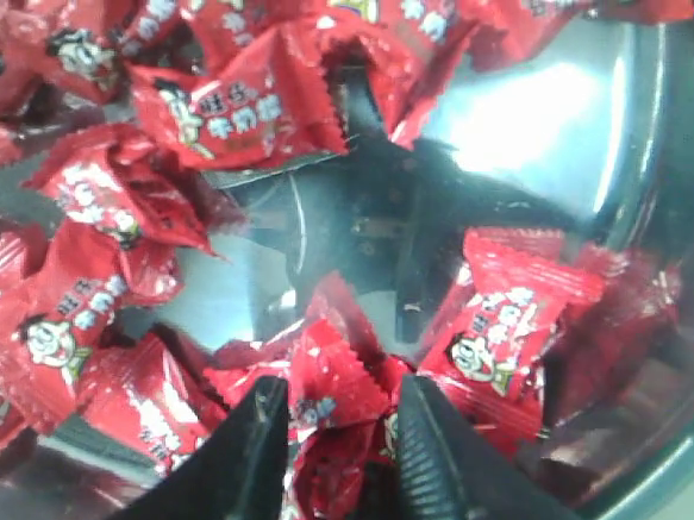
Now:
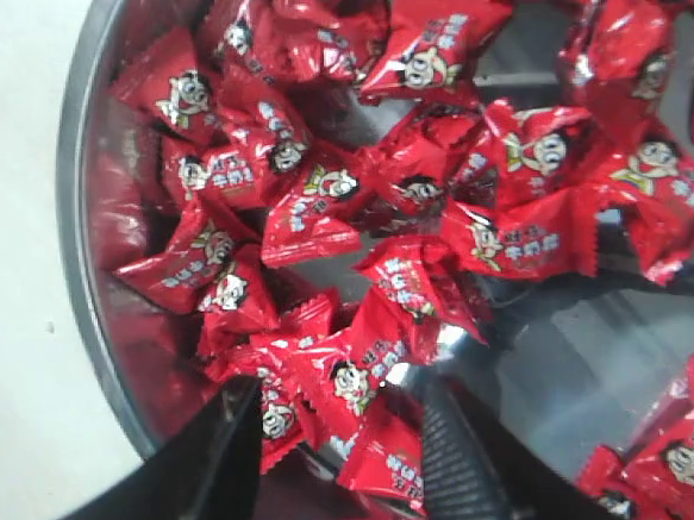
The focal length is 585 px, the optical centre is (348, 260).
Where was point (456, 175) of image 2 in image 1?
[129, 27]
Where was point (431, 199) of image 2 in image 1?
[104, 68]
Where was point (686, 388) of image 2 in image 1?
[470, 272]
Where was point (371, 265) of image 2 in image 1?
[49, 178]
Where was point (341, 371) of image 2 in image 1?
[32, 330]
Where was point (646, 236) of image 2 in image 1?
[384, 85]
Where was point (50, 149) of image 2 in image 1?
out of view
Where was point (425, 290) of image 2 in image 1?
[121, 201]
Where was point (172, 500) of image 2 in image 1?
on the gripper
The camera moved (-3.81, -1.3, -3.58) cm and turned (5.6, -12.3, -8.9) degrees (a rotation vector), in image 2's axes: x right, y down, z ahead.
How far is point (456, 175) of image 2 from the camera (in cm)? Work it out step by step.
Same point in image 1: (129, 27)
Lens distortion: small
With the camera's turn undone = (129, 27) rotated by (-5.6, 12.3, 8.9) degrees = (299, 81)
Parallax in x = 299 - 456 = -157 px
Pixels from centre = 299 - 348 = -49 px
Depth = (focal length · move right - pixels from centre · move ahead) / parallax = (585 · (-3.81) - (-49) · (-3.58)) / (-157) = (-2228.85 - 175.42) / (-157) = -2404.27 / (-157) = 15.3 cm
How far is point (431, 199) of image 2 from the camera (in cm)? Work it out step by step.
Same point in image 1: (104, 68)
Lens distortion: small
With the camera's turn undone = (104, 68) rotated by (-5.6, 12.3, 8.9) degrees = (270, 115)
Parallax in x = 270 - 431 = -161 px
Pixels from centre = 270 - 348 = -78 px
Depth = (focal length · move right - pixels from centre · move ahead) / parallax = (585 · (-3.81) - (-78) · (-3.58)) / (-161) = (-2228.85 - 279.24) / (-161) = -2508.09 / (-161) = 15.6 cm
